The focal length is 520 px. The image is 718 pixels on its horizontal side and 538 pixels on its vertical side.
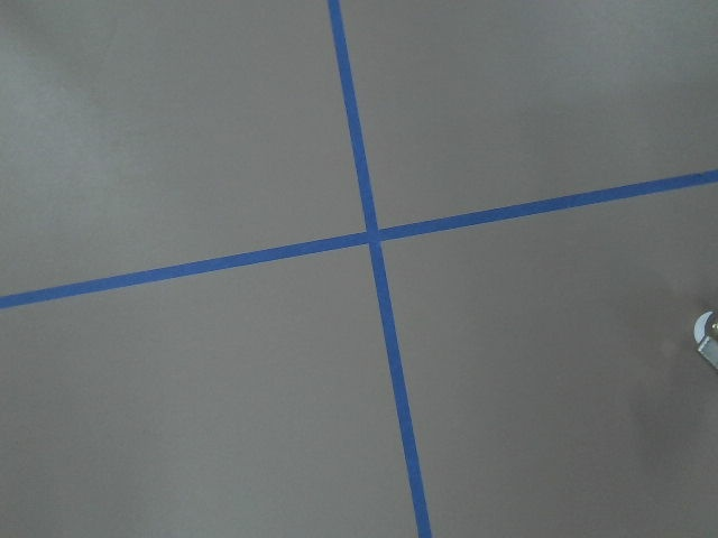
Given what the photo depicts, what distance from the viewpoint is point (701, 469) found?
1.313 feet

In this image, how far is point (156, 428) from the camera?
0.420 meters

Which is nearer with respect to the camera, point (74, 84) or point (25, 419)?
point (25, 419)

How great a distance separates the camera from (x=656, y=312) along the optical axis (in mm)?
414

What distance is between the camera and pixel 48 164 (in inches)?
17.57

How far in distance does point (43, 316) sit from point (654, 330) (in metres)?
0.498

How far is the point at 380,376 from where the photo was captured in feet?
1.369

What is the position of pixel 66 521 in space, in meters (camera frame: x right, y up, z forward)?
(-0.234, -0.201, 0.416)

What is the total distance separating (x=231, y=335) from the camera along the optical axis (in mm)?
425

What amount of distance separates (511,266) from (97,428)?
0.361m

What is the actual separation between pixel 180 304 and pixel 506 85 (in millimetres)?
328

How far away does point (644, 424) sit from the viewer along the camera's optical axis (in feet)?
1.330

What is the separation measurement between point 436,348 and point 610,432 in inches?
5.87

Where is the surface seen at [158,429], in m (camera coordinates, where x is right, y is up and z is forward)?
(-0.162, -0.128, 0.420)

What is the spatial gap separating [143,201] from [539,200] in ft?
1.082

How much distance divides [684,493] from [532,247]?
22.2 cm

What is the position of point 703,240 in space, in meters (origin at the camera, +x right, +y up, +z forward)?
(0.278, 0.025, 0.418)

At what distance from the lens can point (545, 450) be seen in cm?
40.7

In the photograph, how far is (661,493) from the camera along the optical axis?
0.400m

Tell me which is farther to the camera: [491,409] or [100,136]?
[100,136]
